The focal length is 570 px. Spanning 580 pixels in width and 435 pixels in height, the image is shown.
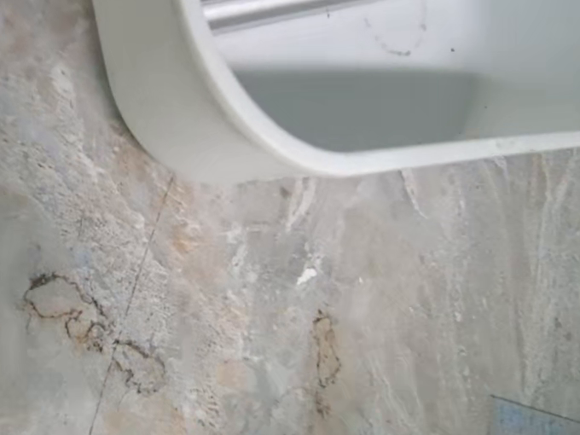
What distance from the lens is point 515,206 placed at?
1.175 feet

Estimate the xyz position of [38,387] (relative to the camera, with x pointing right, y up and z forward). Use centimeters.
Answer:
(-7.5, -4.8, 15.8)

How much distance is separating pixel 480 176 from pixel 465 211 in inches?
0.92

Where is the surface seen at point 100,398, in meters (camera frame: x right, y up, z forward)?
(-0.060, -0.054, 0.171)

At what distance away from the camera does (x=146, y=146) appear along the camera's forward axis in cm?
18.6

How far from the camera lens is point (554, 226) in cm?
38.4

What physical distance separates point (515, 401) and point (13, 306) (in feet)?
0.885

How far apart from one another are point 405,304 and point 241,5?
0.142 meters

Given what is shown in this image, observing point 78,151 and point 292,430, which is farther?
point 292,430

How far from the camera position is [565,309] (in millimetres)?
380

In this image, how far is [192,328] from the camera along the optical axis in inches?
7.88

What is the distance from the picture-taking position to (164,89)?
0.512ft

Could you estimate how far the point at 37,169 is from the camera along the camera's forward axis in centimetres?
16.7

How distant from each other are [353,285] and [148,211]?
10.3cm

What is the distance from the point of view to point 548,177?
0.386 m

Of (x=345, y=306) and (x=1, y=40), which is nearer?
(x=1, y=40)

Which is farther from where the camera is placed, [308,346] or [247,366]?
[308,346]
